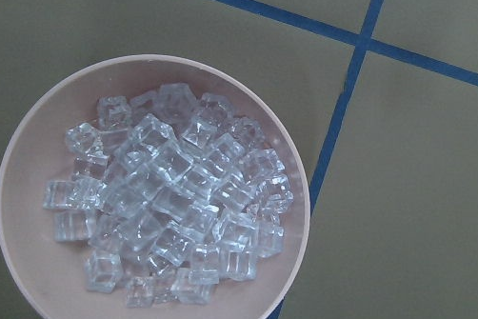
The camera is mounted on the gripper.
the ice at pixel (102, 266) aperture needed: 27 millimeters.
